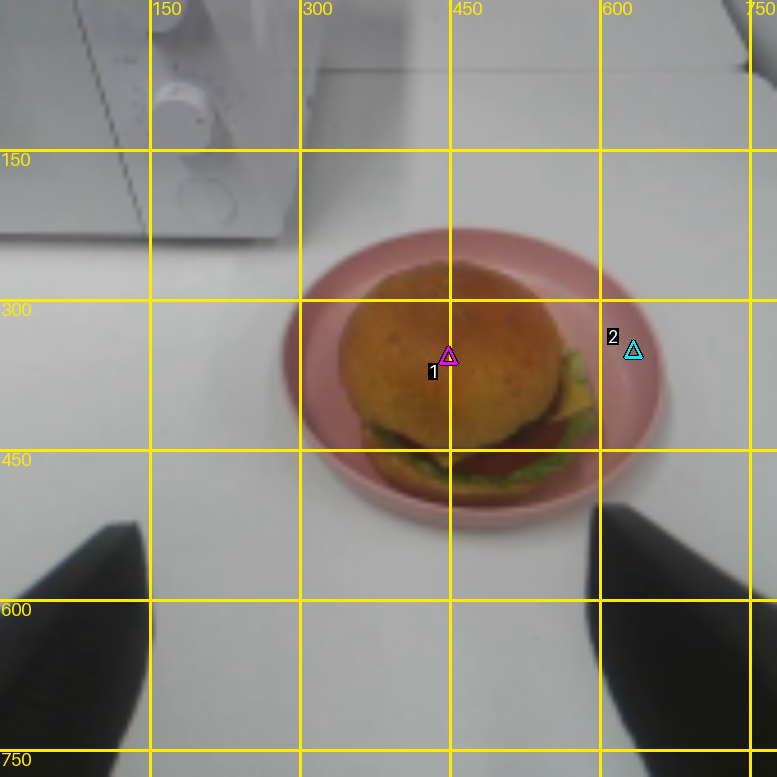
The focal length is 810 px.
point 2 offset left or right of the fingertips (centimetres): 16.1 to the right
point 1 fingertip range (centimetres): 23.7
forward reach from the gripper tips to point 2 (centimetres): 32.0
